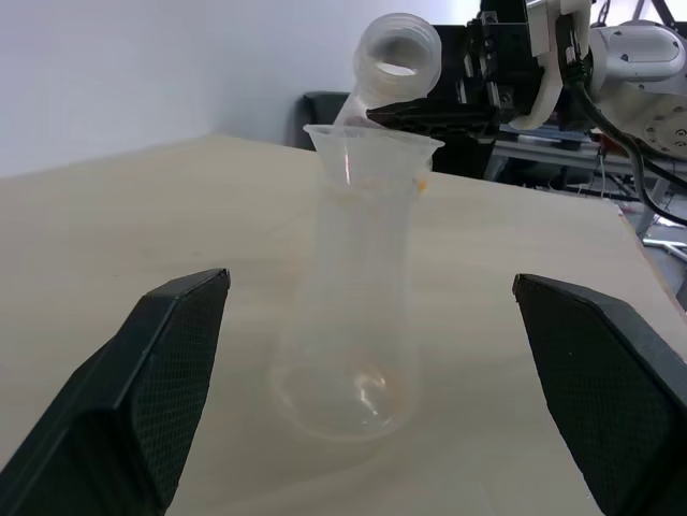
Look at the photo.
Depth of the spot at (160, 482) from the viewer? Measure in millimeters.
Somewhere near 65 mm.
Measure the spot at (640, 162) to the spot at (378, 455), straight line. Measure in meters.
Straight line: 0.251 m.
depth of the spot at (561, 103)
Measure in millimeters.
It's about 246 mm away.
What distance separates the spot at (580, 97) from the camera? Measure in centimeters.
About 23.5 cm from the camera.
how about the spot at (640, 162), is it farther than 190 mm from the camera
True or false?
true
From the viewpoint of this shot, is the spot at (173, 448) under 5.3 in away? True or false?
true
